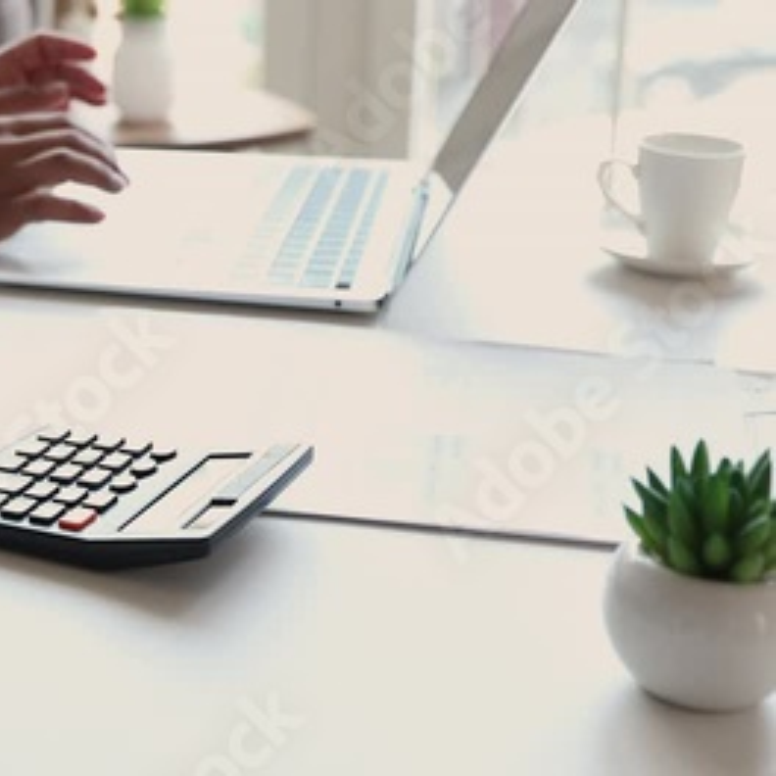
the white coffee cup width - 0.09 metres.
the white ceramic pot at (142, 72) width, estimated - 0.07 metres.
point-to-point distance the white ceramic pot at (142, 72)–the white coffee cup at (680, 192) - 1.30 metres.
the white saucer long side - 0.11 metres.
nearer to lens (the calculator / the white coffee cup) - The calculator.
